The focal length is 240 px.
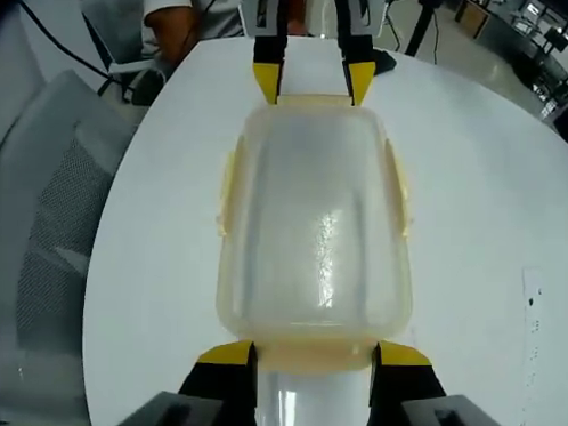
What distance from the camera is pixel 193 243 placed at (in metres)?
0.23

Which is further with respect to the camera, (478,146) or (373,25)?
(478,146)

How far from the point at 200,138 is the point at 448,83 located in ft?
1.56

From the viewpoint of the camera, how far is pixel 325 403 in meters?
0.17

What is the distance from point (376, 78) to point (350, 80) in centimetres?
24.3

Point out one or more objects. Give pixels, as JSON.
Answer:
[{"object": "grey mesh chair", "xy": [41, 254]}]

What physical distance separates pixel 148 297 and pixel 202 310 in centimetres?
6.3

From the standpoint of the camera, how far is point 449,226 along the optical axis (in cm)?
23.2

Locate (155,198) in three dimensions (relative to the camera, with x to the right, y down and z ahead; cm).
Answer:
(-15.2, -1.9, 25.4)

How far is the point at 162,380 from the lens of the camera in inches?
6.86

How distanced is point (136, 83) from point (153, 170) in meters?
0.87

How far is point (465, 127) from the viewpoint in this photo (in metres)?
0.30

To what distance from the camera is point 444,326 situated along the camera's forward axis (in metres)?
0.19

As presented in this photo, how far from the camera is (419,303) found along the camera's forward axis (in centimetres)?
20.0

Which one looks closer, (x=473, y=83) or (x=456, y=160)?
(x=456, y=160)

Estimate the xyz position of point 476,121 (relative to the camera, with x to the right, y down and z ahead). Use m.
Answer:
(0.343, -0.177, 0.311)

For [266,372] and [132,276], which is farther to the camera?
[132,276]

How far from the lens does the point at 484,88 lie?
36.8cm
